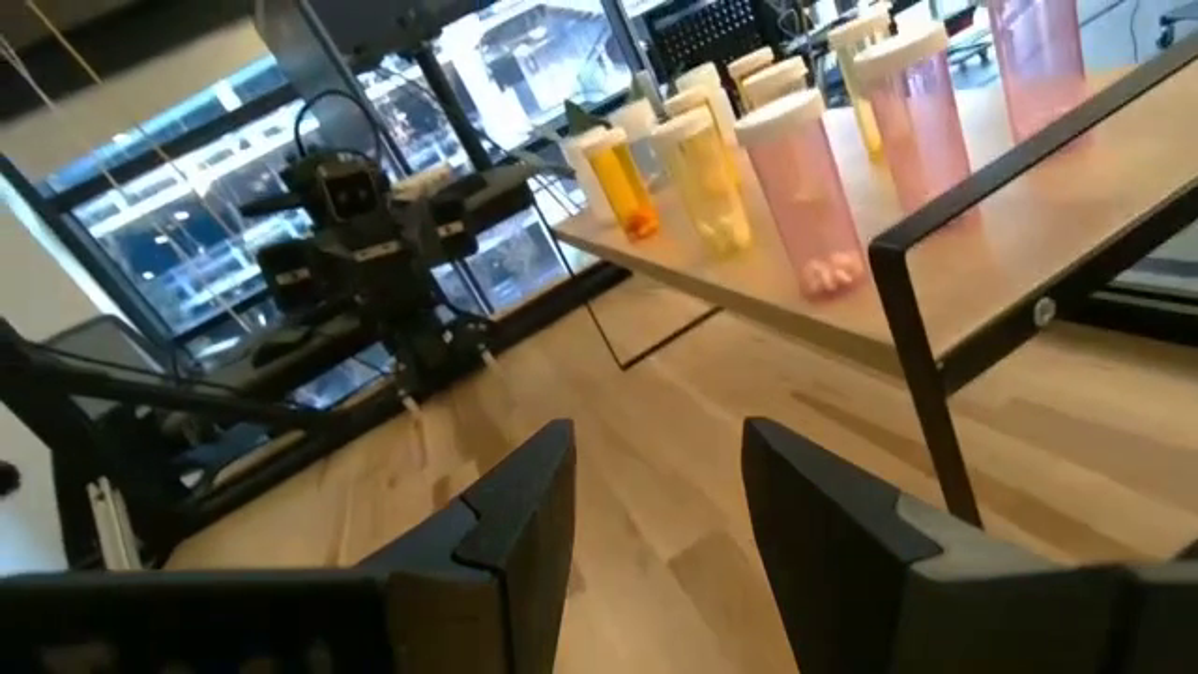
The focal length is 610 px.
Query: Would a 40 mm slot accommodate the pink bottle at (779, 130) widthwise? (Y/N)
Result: Y
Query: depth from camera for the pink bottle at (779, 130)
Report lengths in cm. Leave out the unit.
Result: 19.0
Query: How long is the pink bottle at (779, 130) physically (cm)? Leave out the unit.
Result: 6.5
